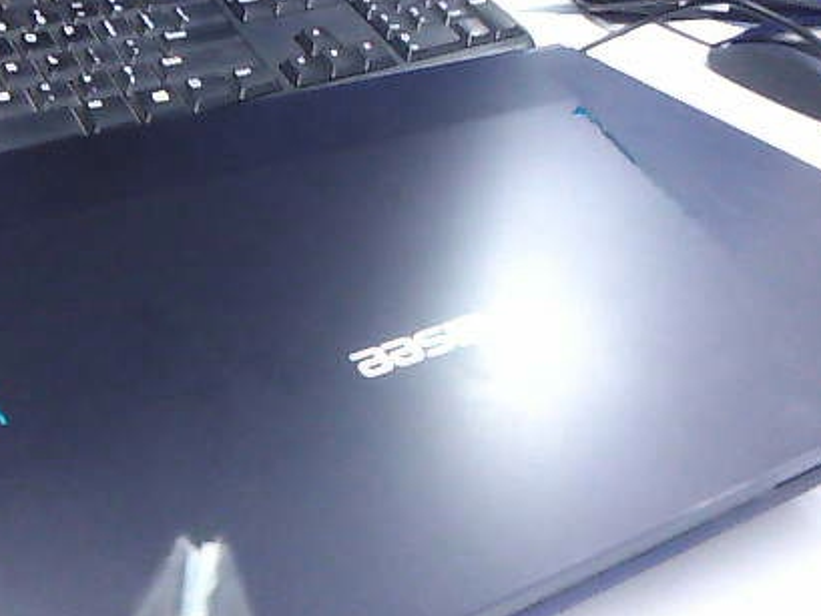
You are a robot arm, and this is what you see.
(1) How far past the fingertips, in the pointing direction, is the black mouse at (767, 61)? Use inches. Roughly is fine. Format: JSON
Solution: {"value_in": 14}
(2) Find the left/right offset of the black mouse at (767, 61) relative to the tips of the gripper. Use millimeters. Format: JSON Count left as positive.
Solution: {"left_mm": -233}
